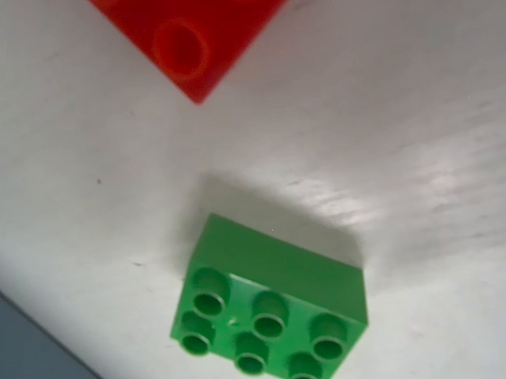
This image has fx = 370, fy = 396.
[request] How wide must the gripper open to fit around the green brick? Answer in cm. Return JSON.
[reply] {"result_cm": 4.6}
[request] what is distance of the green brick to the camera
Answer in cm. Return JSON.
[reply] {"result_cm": 9.2}
